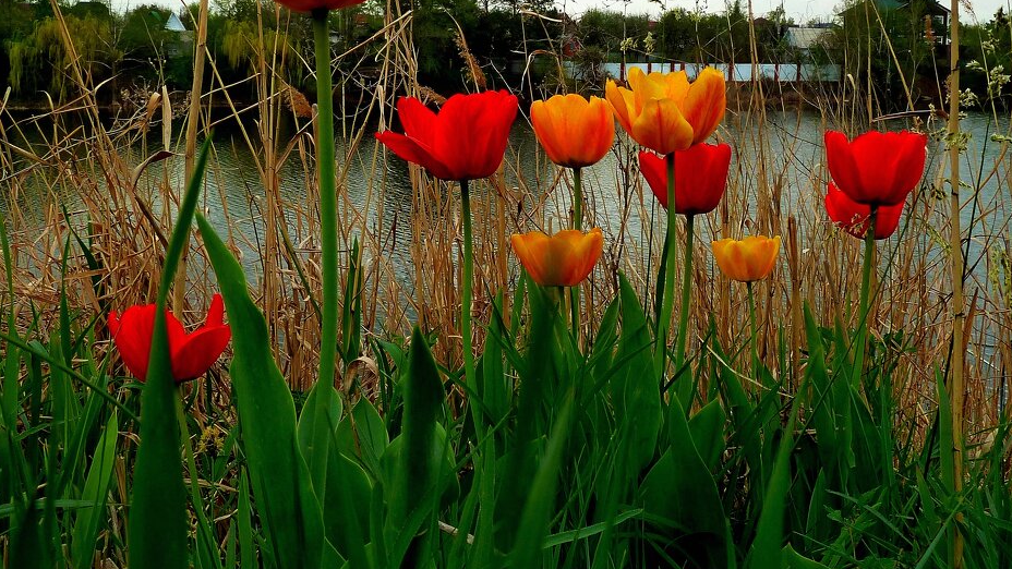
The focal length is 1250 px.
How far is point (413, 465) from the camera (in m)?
0.452
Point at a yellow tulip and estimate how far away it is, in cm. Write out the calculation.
Pixel: (669, 107)
Edges: (612, 107), (725, 106)
Apparent span = sqrt((725 - 612)^2 + (107 - 106)^2) = 113 px
Physical span: about 5.7 cm
Distance = focal length * physical span / apparent span = 1250 * 5.7 / 113 = 63.1 cm
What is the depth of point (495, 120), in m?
0.577
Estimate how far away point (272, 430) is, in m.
0.429
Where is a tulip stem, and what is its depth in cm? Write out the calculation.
Pixel: (325, 250)
Edges: (318, 494), (322, 9)
Apparent span = sqrt((322 - 318)^2 + (494 - 9)^2) = 485 px
Physical span: about 15.9 cm
Distance = focal length * physical span / apparent span = 1250 * 15.9 / 485 = 41.0 cm
